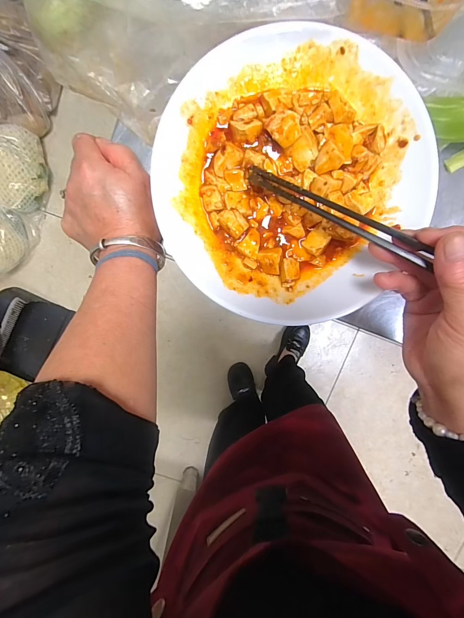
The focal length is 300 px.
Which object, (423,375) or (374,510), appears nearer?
(423,375)

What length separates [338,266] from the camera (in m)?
0.253

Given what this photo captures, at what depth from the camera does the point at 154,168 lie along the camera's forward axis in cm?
21.5

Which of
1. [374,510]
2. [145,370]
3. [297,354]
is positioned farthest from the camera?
[297,354]

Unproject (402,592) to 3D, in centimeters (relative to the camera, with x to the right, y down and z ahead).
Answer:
(10.4, 17.4, 18.3)

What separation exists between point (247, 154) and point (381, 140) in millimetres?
107

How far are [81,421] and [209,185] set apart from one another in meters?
0.186

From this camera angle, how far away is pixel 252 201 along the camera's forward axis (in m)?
0.243

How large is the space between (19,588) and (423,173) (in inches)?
13.10

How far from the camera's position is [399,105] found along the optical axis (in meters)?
0.223

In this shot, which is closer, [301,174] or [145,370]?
[145,370]

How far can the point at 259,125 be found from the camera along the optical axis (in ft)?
0.742

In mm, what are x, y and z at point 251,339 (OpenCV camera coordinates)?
(71, 110, 1064)

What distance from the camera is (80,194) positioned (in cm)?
23.9

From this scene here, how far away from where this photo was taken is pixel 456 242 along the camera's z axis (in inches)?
6.81

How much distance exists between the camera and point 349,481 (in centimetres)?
51.1

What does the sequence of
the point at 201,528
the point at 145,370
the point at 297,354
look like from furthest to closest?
the point at 297,354 → the point at 201,528 → the point at 145,370

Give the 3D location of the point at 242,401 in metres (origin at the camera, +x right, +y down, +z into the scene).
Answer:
(0.036, 0.312, 1.014)

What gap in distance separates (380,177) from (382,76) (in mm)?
69

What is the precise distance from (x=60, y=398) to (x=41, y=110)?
1138mm

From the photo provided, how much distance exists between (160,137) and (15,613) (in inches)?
10.22

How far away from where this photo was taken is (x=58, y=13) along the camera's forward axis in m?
0.203

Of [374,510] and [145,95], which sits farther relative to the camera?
[374,510]
